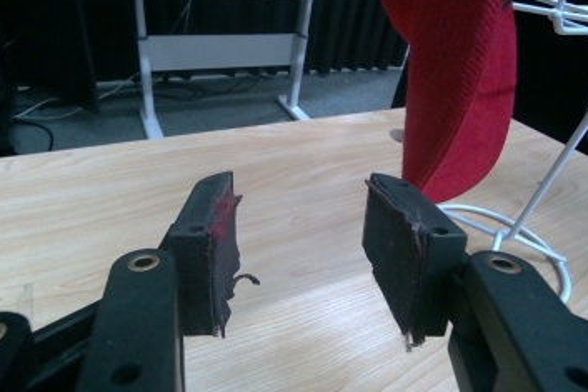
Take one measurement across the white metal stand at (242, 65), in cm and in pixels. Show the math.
True size ≈ 74.2 cm
Opposite edges: (140, 65), (302, 65)
Size in the image = 302 - 140 = 162 px
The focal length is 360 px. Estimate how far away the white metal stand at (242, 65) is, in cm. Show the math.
Distance from the camera = focal length * true size / size in the image = 360 * 74.2 / 162 = 164.9 cm
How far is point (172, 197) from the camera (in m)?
0.357
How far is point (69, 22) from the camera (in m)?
1.278
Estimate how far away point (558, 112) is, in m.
1.077
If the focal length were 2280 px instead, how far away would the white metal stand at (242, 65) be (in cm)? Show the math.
Distance from the camera = focal length * true size / size in the image = 2280 * 74.2 / 162 = 1044.3 cm
